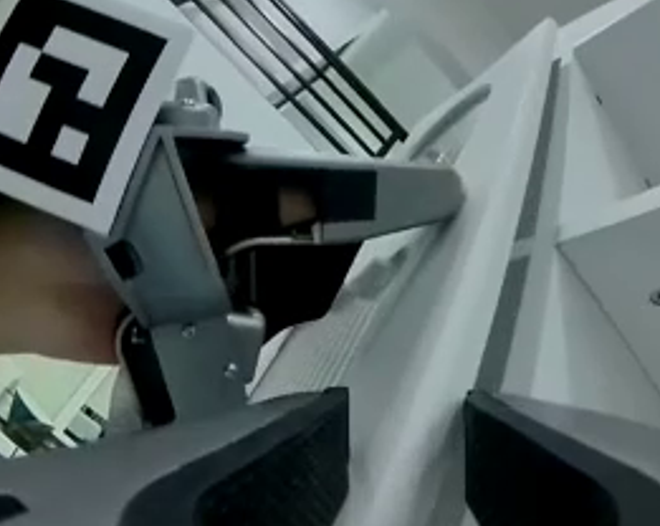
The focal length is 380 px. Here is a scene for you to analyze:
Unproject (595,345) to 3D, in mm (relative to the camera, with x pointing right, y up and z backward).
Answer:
(130, -45, -162)

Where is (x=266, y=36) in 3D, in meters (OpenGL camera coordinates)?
(-0.493, 1.578, -2.450)

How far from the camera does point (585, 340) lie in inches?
6.23

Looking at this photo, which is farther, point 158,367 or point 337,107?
point 337,107

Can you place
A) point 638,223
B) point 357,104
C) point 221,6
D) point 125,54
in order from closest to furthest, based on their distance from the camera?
point 125,54 → point 638,223 → point 221,6 → point 357,104

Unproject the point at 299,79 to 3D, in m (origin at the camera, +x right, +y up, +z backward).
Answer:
(-0.238, 1.252, -2.475)

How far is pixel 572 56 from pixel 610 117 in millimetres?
85

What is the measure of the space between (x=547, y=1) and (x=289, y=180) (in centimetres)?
468.1

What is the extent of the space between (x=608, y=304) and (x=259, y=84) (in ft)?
8.288

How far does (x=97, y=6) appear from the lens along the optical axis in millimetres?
92

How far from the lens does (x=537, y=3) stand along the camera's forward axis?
3.188 metres

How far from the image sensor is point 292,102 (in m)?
2.394

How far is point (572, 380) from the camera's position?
14.8 centimetres

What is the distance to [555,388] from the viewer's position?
144 millimetres

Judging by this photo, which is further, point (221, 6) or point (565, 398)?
point (221, 6)

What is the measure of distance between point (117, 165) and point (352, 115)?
2.757 m

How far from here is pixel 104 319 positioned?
0.140m

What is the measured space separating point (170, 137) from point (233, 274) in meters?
0.062

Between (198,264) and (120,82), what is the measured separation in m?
0.058

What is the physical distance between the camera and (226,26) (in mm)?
2237

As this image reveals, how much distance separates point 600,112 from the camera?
322 mm

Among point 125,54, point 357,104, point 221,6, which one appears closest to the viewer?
point 125,54

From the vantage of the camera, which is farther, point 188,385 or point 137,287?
point 188,385
